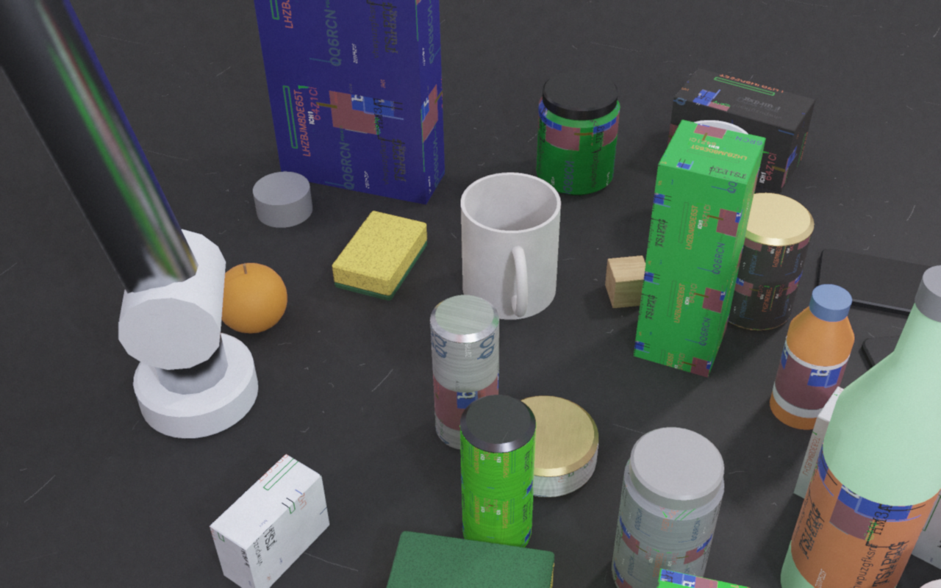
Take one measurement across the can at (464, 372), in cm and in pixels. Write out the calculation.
Real size ≈ 5.1 cm
Edges: (433, 372), (498, 372)
Apparent size = 498 − 433 = 65 px
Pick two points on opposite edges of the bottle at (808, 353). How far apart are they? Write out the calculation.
Real size ≈ 5.0 cm
Edges: (783, 346), (845, 365)
Apparent size = √((845 − 783)² + (365 − 346)²) = 65 px
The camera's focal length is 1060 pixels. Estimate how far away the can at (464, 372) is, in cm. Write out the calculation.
Distance = focal length × real size ÷ apparent size = 1060 × 5.1 ÷ 65 = 83.2 cm
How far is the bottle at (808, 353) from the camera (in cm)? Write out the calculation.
Distance = focal length × real size ÷ apparent size = 1060 × 5.0 ÷ 65 = 81.5 cm
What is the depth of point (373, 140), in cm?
110.6
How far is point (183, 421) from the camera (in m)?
0.883
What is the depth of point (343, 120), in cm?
110.2
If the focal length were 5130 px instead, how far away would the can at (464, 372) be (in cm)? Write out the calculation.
Distance = focal length × real size ÷ apparent size = 5130 × 5.1 ÷ 65 = 402.5 cm
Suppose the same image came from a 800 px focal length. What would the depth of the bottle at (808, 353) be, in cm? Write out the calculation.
Distance = focal length × real size ÷ apparent size = 800 × 5.0 ÷ 65 = 61.5 cm
